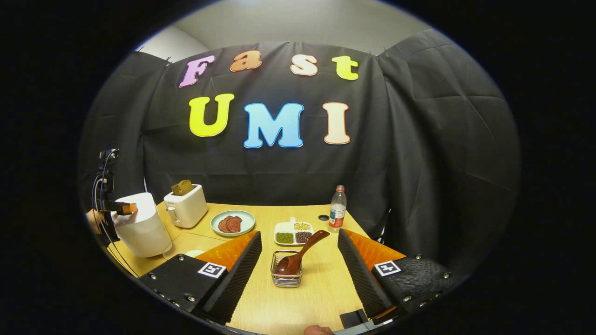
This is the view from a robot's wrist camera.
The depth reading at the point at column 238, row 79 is 76.8cm.
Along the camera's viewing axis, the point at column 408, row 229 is 56.6cm out.
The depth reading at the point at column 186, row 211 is 48.4cm.
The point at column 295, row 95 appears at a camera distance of 84.0cm.
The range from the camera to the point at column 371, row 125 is 84.0cm.
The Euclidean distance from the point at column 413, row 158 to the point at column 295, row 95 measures 80.6cm.
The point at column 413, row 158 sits 61.8cm from the camera.
